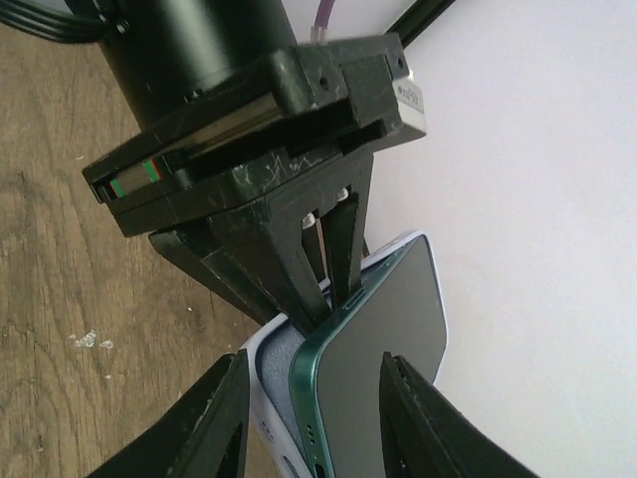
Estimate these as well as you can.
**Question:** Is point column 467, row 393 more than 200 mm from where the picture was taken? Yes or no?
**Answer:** Yes.

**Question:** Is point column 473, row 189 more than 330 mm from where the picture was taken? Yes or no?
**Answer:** Yes.

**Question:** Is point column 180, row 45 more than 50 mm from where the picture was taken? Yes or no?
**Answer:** Yes.

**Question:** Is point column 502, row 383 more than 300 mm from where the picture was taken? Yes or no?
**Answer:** Yes.

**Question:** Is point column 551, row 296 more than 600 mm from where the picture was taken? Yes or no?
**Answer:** No.

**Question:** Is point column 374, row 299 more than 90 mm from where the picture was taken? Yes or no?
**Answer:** Yes.

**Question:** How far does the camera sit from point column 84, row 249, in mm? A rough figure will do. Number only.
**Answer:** 327

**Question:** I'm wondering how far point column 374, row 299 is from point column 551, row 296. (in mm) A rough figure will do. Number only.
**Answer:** 380

